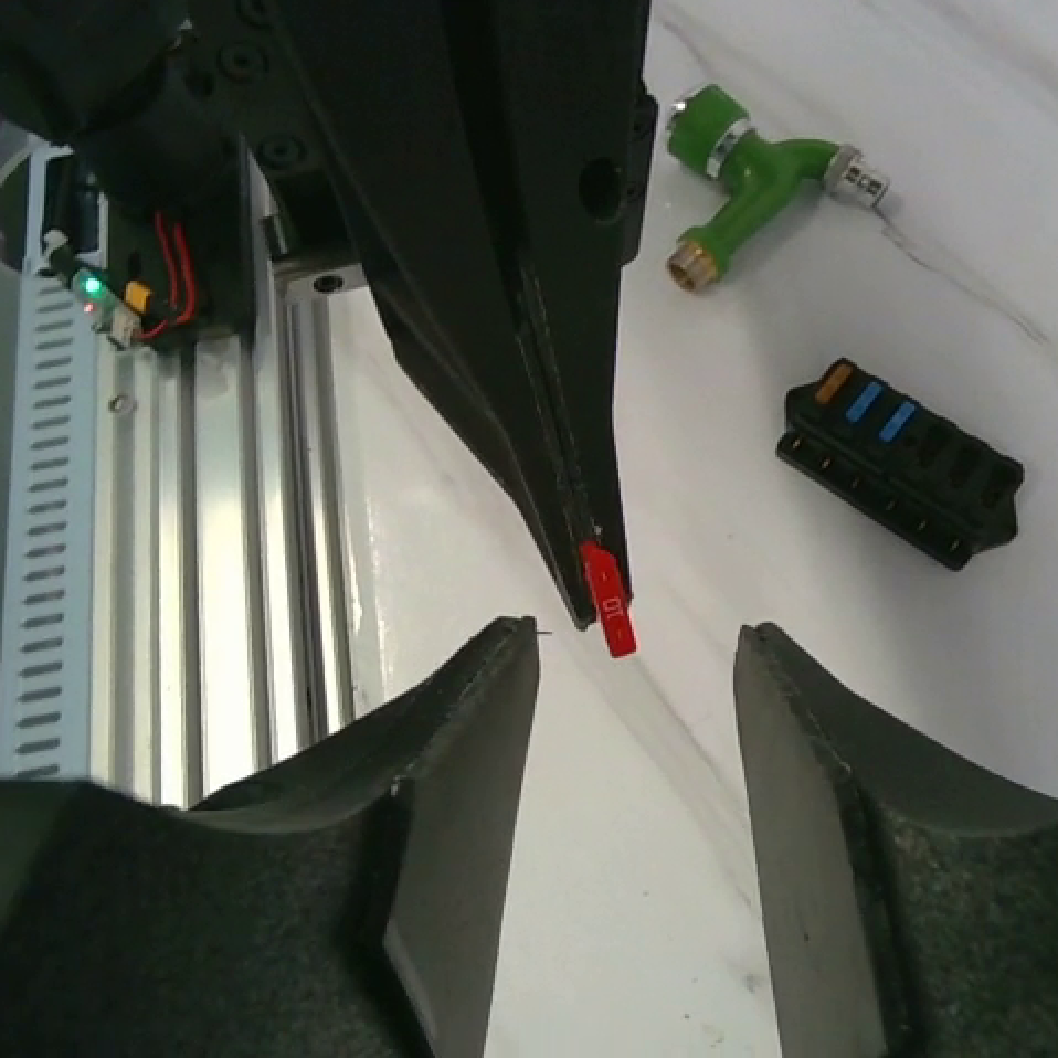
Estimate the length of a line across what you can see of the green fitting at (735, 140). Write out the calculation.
Physical span ≈ 6.7 cm
Endpoints: (709, 87), (772, 216)
Span in pixels = √((772 - 709)² + (216 - 87)²) = 144 px
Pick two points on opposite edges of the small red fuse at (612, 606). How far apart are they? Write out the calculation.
Physical span ≈ 2.2 cm
Endpoints: (593, 543), (627, 654)
Span in pixels = √((627 - 593)² + (654 - 543)²) = 116 px
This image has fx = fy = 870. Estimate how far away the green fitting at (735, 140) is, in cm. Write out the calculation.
Depth = focal length · physical span / span in pixels = 870 · 6.7 / 144 = 40.5 cm
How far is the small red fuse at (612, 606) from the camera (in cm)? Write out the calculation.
Depth = focal length · physical span / span in pixels = 870 · 2.2 / 116 = 16.5 cm
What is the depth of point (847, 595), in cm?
36.4
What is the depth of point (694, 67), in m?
0.464
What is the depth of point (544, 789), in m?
0.345
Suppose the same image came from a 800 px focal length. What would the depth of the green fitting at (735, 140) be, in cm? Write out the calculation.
Depth = focal length · physical span / span in pixels = 800 · 6.7 / 144 = 37.2 cm
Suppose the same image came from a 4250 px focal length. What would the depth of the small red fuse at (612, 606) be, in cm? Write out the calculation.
Depth = focal length · physical span / span in pixels = 4250 · 2.2 / 116 = 80.6 cm
